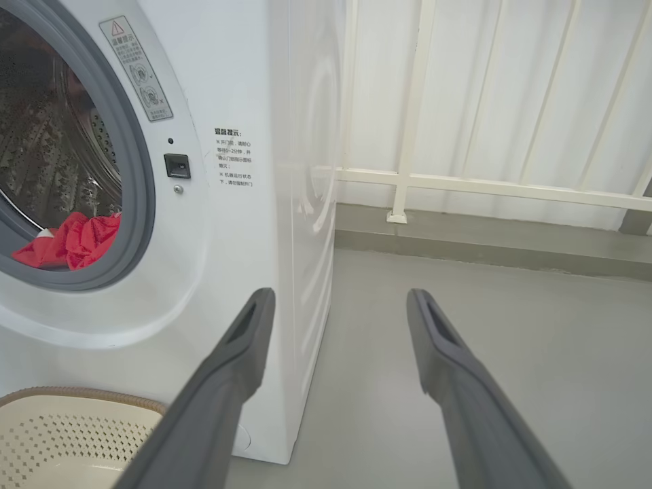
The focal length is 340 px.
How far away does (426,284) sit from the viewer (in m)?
1.042

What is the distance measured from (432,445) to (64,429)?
606 mm

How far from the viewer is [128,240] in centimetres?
36.3

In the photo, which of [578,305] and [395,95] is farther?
[395,95]

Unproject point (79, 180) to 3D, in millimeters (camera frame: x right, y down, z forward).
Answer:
(-516, -132, 696)

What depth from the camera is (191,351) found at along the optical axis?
1.318 ft

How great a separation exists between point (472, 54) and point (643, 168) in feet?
2.579

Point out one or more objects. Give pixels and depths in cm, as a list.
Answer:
- white railing (508, 191): 125.0 cm

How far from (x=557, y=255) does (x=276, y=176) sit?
116.6 cm

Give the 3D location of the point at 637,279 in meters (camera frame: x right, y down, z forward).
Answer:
(1.067, 0.118, 1.096)

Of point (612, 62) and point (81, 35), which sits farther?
point (612, 62)

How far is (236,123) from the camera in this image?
274mm

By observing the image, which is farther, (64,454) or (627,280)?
(627,280)

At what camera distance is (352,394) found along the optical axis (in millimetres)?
656

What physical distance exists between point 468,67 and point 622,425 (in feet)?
3.717

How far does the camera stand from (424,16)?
1.034 meters

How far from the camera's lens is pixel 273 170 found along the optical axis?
289 mm

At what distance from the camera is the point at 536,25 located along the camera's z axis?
1.095 meters
